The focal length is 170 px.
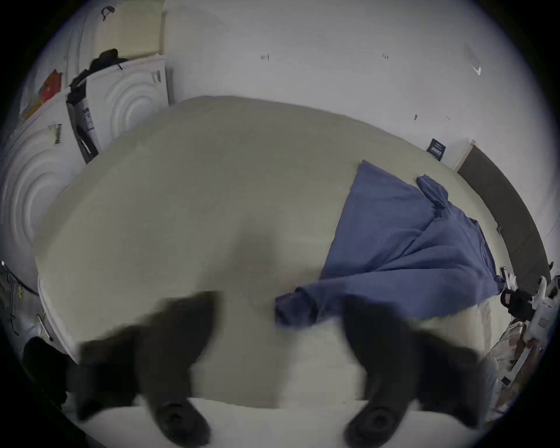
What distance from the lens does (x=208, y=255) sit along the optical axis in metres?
0.17

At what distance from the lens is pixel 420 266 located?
180mm

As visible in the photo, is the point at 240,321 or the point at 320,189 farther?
the point at 320,189

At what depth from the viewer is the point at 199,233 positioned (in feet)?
0.61

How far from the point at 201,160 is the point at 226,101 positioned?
59.0 cm

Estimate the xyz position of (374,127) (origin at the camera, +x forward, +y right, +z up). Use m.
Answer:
(0.728, 0.532, 0.546)

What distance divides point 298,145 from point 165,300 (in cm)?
38.6

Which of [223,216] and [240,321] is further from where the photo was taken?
[223,216]

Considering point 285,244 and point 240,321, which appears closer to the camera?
point 240,321

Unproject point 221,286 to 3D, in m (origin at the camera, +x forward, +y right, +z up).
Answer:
(0.155, -0.060, -0.063)

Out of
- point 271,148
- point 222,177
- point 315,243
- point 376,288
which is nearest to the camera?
point 376,288

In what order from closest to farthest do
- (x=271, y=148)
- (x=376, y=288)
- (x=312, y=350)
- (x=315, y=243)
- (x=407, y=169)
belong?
(x=312, y=350)
(x=376, y=288)
(x=315, y=243)
(x=271, y=148)
(x=407, y=169)

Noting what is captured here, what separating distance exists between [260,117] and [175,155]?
323mm

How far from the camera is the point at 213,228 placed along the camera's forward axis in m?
0.19

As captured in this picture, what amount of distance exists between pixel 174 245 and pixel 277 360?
169 mm

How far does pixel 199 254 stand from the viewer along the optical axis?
0.17m

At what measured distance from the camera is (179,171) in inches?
9.97

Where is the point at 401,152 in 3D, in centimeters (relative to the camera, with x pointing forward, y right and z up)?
(53.3, 51.0, 30.6)

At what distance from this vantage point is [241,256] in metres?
0.18

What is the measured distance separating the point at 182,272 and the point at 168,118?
2.054 ft

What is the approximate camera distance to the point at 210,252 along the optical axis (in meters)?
0.17

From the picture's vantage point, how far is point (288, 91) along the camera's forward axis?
744mm

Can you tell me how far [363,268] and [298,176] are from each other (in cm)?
18.5
